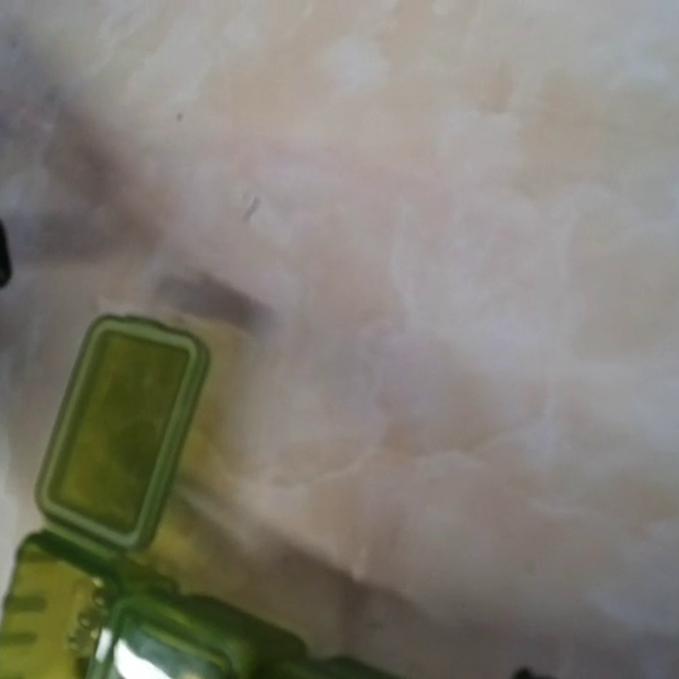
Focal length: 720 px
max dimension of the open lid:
1.6 in
